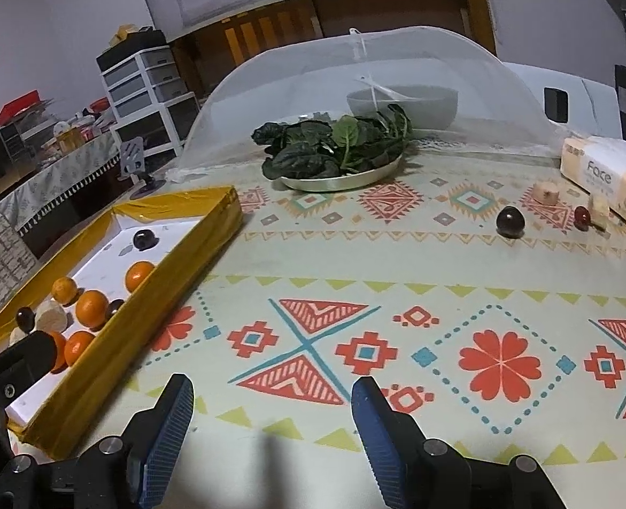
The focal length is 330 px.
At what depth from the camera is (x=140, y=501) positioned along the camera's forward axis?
5.2 centimetres

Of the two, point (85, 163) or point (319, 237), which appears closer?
point (319, 237)

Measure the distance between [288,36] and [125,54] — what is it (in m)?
0.801

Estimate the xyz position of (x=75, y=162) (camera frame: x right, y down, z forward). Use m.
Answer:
(-1.106, -0.484, 1.227)

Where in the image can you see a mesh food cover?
[362,71]

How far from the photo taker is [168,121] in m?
1.342

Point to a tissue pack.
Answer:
[613,178]

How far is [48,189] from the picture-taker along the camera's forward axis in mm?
1089

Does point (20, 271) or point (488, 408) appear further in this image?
point (20, 271)

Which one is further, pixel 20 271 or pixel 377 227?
pixel 20 271

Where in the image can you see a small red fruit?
(584, 216)

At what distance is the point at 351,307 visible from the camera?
227 millimetres

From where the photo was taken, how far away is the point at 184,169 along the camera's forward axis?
0.585 m

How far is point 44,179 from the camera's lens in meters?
1.066

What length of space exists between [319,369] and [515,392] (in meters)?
0.119

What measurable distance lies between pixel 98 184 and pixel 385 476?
1.930 meters

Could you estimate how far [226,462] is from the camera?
0.144m

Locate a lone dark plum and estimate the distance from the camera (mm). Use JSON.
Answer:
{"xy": [510, 221], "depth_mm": 251}

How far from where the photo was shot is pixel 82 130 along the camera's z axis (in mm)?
1324

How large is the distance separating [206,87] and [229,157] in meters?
1.382

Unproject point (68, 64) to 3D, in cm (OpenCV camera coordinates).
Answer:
(-152.5, -135.0, 145.3)
